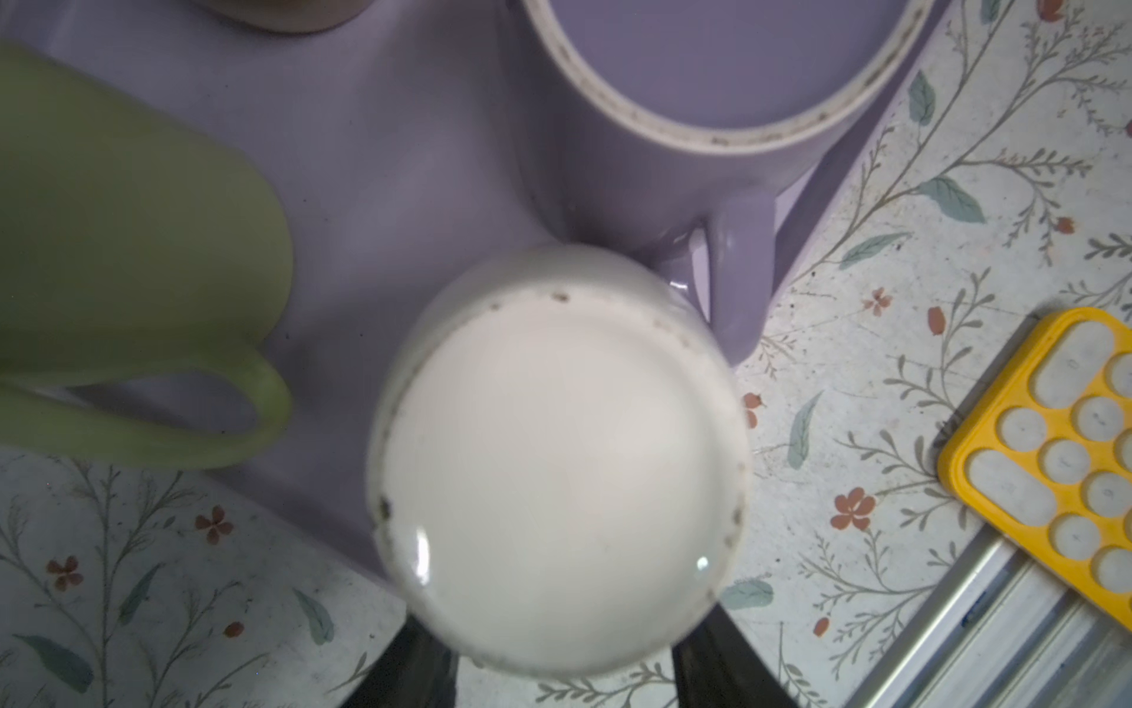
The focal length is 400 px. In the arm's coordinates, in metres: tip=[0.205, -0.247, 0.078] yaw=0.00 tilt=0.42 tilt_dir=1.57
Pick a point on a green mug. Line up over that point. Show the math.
Green mug: at (147, 264)
Spot straight below the gripper: (562, 480)
Offset right in the image ~ -0.103 m
Offset up in the image ~ 0.071 m
Image right, in the arm's axes = (cos(yaw), sin(yaw)) = (cos(0.00), sin(0.00)) = (1.000, 0.000)
Image up, in the arm's axes = (-sin(yaw), cos(yaw)) = (0.000, 1.000)
Move = offset right * image right + offset up * image up = -0.103 * (1.000, 0.000) + 0.071 * (0.000, 1.000) = (-0.103, 0.071) m
Target = tip + move = (0.205, -0.247) + (-0.103, 0.071) = (0.102, -0.176) m
Length of the move = sqrt((-0.103)**2 + 0.071**2) = 0.125 m
Lined up before moving (within 0.02 m)? 0.125 >= 0.02, so no
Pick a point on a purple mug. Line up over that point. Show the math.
Purple mug: at (678, 107)
Spot straight below the gripper: (562, 480)
Offset right in the image ~ 0.019 m
Offset up in the image ~ 0.091 m
Image right, in the arm's axes = (cos(yaw), sin(yaw)) = (cos(0.00), sin(0.00)) = (1.000, 0.000)
Image up, in the arm's axes = (-sin(yaw), cos(yaw)) = (0.000, 1.000)
Move = offset right * image right + offset up * image up = 0.019 * (1.000, 0.000) + 0.091 * (0.000, 1.000) = (0.019, 0.091) m
Target = tip + move = (0.205, -0.247) + (0.019, 0.091) = (0.224, -0.156) m
Length of the move = sqrt(0.019**2 + 0.091**2) = 0.093 m
Lined up before moving (within 0.02 m)? 0.093 >= 0.02, so no
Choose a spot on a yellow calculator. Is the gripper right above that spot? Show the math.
Yellow calculator: at (1035, 461)
Spot straight below the gripper: (562, 480)
Offset right in the image ~ 0.185 m
Offset up in the image ~ 0.009 m
Image right, in the arm's axes = (cos(yaw), sin(yaw)) = (cos(0.00), sin(0.00)) = (1.000, 0.000)
Image up, in the arm's axes = (-sin(yaw), cos(yaw)) = (0.000, 1.000)
Move = offset right * image right + offset up * image up = 0.185 * (1.000, 0.000) + 0.009 * (0.000, 1.000) = (0.185, 0.009) m
Target = tip + move = (0.205, -0.247) + (0.185, 0.009) = (0.390, -0.238) m
Length of the move = sqrt(0.185**2 + 0.009**2) = 0.185 m
Lined up (within 0.02 m)? 0.185 >= 0.02, so no
